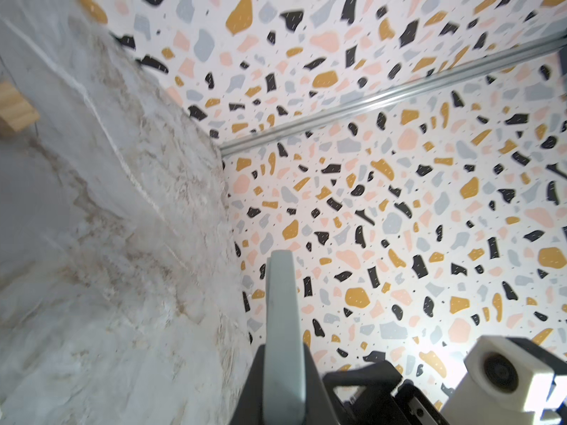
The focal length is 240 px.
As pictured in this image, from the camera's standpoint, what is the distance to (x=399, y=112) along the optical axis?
0.71 metres

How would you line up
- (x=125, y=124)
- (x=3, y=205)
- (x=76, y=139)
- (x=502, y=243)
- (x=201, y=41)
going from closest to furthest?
(x=3, y=205)
(x=76, y=139)
(x=125, y=124)
(x=201, y=41)
(x=502, y=243)

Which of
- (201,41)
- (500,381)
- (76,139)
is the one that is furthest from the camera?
(201,41)

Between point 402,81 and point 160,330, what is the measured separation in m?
0.77

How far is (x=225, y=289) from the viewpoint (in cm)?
52.4

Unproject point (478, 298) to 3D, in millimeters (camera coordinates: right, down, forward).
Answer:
(511, 211, 625)

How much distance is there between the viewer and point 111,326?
244mm

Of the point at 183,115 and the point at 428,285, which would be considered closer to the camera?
the point at 183,115

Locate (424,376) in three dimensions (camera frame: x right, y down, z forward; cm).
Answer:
(36.4, 39.8, 60.5)

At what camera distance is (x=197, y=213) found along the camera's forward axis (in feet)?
1.58

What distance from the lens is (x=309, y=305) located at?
66.9 centimetres

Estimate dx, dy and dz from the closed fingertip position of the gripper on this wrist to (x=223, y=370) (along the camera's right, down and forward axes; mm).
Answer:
(-113, 224, 345)

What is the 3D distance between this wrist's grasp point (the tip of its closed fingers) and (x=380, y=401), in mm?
168

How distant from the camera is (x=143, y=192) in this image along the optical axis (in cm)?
34.3

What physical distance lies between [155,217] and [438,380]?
75.1cm

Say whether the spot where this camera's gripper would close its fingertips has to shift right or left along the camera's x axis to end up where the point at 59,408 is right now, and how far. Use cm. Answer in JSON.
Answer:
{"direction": "left", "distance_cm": 18.0}

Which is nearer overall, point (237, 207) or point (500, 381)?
point (500, 381)

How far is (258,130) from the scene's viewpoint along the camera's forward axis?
0.73 m

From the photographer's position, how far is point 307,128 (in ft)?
2.39

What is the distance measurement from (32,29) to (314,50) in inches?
17.13

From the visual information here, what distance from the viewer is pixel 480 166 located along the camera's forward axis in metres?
0.67

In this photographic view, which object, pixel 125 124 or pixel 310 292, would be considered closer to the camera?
pixel 125 124

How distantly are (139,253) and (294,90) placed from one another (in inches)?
19.59

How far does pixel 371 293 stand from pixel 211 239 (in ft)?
1.48

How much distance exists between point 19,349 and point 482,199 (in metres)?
0.89

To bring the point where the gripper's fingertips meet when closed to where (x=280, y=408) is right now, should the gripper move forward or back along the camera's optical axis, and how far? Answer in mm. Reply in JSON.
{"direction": "back", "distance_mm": 33}

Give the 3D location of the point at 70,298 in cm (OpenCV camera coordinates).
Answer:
(-19.6, 7.3, 21.2)
